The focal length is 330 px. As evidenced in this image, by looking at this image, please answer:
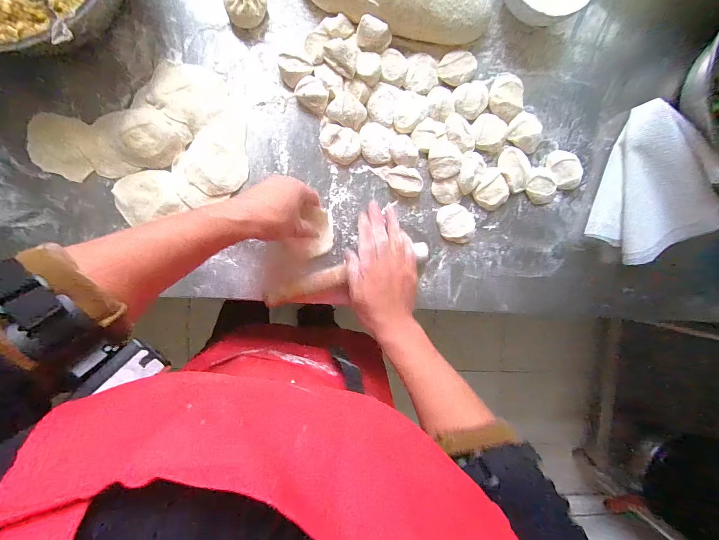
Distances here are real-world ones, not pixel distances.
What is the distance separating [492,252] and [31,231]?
1.910ft

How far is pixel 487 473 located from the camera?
0.982 feet

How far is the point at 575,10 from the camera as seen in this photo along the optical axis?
1.295 feet

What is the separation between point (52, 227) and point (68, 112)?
13.6 centimetres

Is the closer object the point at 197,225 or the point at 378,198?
the point at 197,225

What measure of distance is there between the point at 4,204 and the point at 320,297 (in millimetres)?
385

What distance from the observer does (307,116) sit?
0.423 metres

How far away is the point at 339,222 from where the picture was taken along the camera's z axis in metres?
0.441

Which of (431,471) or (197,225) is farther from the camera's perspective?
(197,225)

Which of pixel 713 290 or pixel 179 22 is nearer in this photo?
pixel 179 22

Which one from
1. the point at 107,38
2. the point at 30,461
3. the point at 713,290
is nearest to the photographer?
the point at 30,461

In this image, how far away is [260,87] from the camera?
1.362 feet

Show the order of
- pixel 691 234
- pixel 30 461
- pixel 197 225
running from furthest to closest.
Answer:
pixel 691 234 → pixel 197 225 → pixel 30 461

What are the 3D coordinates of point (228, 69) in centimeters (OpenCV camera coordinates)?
(-16.1, -24.6, 41.0)

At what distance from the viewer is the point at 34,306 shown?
0.206 m

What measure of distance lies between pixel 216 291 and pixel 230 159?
16.7cm

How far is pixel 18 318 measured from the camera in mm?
200

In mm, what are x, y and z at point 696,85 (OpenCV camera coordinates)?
(432, -237, 428)

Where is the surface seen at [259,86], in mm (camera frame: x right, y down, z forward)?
(-124, -228, 415)

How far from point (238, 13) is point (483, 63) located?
1.016 feet

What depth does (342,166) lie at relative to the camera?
431 mm

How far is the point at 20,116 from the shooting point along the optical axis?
1.259 ft

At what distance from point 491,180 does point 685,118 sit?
256mm
